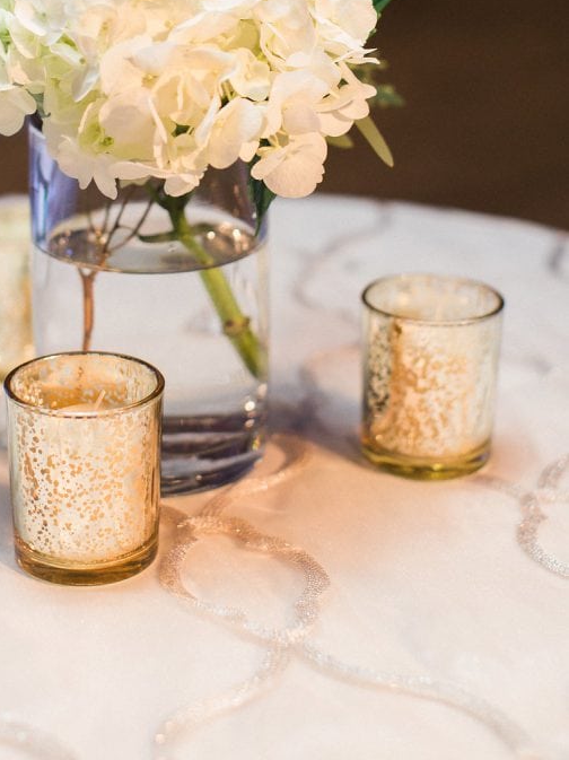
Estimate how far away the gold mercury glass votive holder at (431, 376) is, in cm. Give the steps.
Endpoints: (431, 274), (431, 479)
Real size ≈ 8.5 cm
Size in pixels = 479 − 274 = 205 px
Focal length ≈ 2600 px
Distance = focal length × real size / size in pixels = 2600 × 8.5 / 205 = 107.8 cm
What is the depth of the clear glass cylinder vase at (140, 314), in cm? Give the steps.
Endpoints: (205, 174), (203, 490)
Real size ≈ 13.0 cm
Size in pixels = √((205 − 203)² + (490 − 174)²) = 316 px
Distance = focal length × real size / size in pixels = 2600 × 13.0 / 316 = 107.0 cm
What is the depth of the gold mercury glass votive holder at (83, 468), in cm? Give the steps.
Endpoints: (86, 351), (86, 584)
Real size ≈ 8.8 cm
Size in pixels = 584 − 351 = 233 px
Distance = focal length × real size / size in pixels = 2600 × 8.8 / 233 = 98.2 cm
